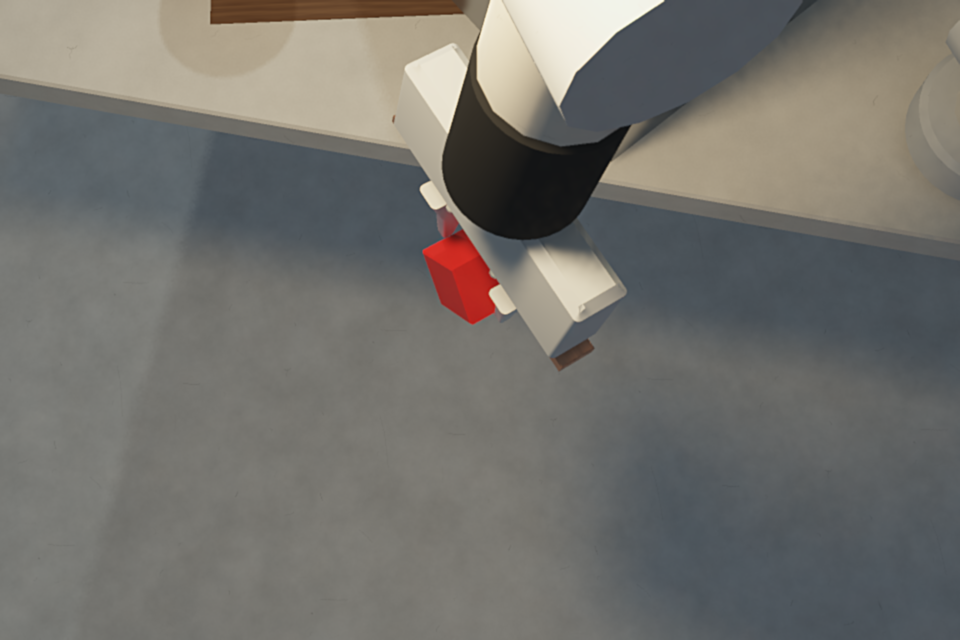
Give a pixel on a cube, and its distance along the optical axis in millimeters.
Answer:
(461, 277), 553 millimeters

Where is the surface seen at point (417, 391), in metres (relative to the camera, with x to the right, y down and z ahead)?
(-0.071, 0.082, 1.422)

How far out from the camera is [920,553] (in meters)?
1.361

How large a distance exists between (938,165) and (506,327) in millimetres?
750

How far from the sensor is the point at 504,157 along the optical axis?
0.411 metres

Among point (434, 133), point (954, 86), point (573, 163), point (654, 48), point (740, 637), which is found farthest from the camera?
point (740, 637)

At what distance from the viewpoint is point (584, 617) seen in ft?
4.425

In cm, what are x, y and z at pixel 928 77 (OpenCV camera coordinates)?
(26.8, -14.5, 74.6)

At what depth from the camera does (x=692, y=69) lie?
344 mm

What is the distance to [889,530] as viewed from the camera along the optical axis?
1.368 meters

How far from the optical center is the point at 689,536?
4.497ft

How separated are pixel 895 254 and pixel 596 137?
1.152 meters

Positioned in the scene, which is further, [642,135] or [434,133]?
[642,135]

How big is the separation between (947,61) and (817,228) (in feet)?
0.406

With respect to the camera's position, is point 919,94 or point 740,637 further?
point 740,637

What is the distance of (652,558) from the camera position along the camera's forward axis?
4.478 feet

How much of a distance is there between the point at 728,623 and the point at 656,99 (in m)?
1.088

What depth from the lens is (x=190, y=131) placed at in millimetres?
1517
